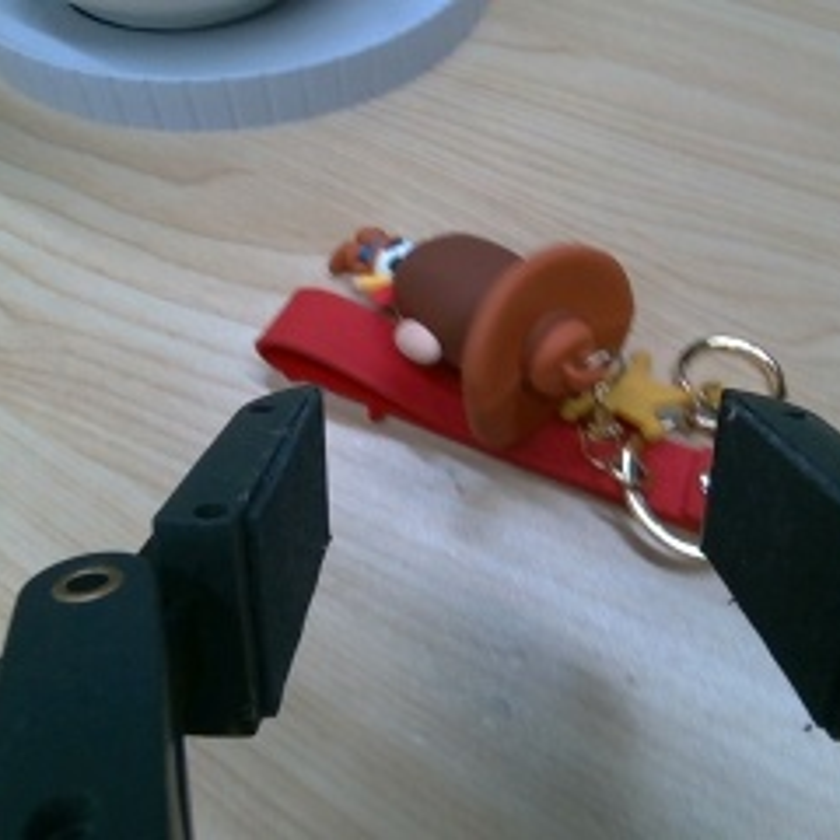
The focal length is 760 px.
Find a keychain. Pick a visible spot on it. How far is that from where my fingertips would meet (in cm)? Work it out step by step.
Where the fingertips would meet: at (516, 478), depth ≈ 11.2 cm
Keychain: at (477, 351), depth ≈ 12.6 cm
Ahead = object depth − fingertip depth = 12.6 − 11.2 = 1.4 cm
Right of the fingertips ≈ -0.5 cm
Down from the fingertips ≈ -2.0 cm
Straight-line distance = √(ahead² + right² + down²) = √(1.4² + (-0.5)² + (-2.0)²) = 2.5 cm
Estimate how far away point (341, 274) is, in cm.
17.8
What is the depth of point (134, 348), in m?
0.17
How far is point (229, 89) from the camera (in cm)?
19.8
